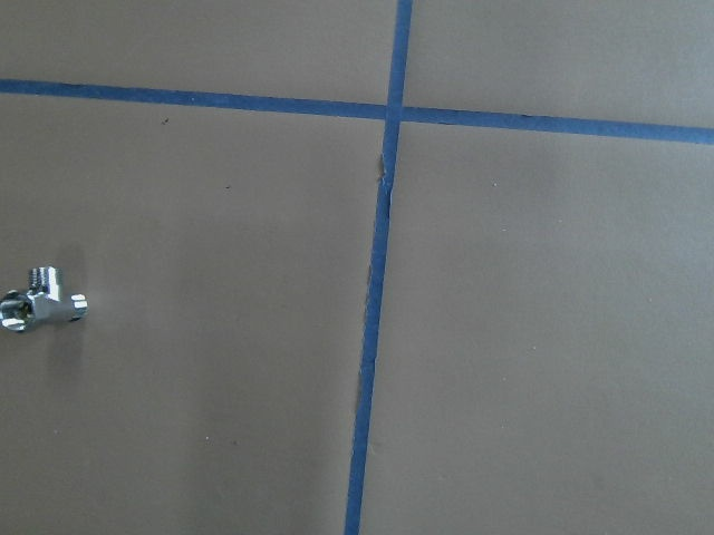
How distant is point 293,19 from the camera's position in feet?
1.176

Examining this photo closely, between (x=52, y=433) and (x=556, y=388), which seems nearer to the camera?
(x=556, y=388)

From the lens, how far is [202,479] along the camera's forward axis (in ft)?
1.182

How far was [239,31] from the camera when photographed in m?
0.361

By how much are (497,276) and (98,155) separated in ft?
0.957

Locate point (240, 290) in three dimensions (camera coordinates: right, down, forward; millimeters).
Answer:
(-82, 17, 359)

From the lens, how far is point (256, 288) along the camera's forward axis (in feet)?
1.177

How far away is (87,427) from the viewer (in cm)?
36.6

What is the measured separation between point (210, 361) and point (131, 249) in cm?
9.8

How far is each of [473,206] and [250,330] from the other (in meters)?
0.175

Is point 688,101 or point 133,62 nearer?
point 688,101

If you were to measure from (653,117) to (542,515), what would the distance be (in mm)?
276

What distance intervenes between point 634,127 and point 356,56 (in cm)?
19.3

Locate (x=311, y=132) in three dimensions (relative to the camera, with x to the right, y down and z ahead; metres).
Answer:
(-0.032, -0.093, 0.357)

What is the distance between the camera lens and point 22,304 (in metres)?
0.318

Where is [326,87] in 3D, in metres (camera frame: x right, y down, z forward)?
(-0.022, -0.123, 0.357)

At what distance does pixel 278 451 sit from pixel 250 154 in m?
0.208

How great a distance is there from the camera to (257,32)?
360 millimetres

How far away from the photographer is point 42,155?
36.9 centimetres

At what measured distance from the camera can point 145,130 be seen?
36.4 centimetres
